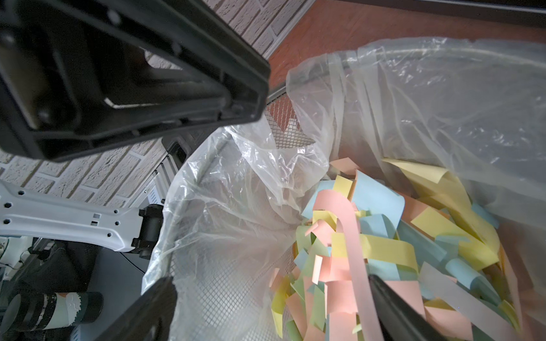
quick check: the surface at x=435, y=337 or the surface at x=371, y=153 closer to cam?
the surface at x=435, y=337
